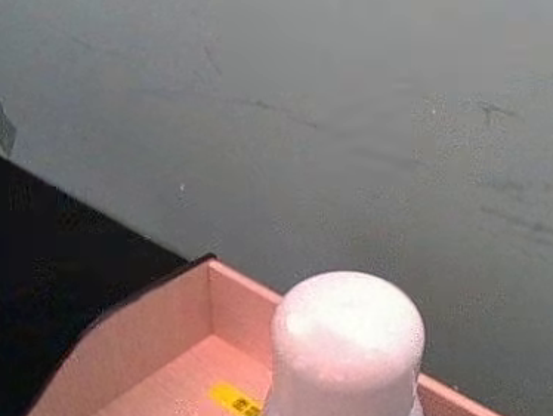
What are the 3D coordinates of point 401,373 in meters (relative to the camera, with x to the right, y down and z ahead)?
(0.026, 0.034, 0.116)

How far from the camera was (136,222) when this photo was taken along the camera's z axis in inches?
24.54

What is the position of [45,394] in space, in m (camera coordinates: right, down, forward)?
(-0.110, 0.089, 0.277)

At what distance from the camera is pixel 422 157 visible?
1.173 feet

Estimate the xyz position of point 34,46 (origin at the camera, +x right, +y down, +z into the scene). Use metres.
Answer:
(-0.245, -0.163, 0.621)

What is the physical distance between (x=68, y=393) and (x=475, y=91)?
10.43 inches

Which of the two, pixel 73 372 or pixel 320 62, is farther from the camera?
pixel 320 62

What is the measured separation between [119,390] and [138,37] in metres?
0.305

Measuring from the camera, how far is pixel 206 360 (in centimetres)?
33.9

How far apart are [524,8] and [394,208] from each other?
0.146m

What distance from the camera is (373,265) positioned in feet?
1.371

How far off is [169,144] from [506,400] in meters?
0.348

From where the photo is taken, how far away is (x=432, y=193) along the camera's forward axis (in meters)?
0.362

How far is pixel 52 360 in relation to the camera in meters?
0.458

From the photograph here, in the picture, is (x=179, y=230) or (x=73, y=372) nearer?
(x=73, y=372)

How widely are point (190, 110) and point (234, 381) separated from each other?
248 mm

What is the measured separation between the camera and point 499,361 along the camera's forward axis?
37.3 centimetres

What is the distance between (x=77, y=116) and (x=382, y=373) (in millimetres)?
566

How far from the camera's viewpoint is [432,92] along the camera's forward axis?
33.7cm

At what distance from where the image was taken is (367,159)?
1.270ft

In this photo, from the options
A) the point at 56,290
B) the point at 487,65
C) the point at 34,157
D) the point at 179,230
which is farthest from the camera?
the point at 34,157

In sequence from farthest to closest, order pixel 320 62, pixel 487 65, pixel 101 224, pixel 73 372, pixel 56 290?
pixel 101 224 > pixel 56 290 > pixel 320 62 > pixel 487 65 > pixel 73 372
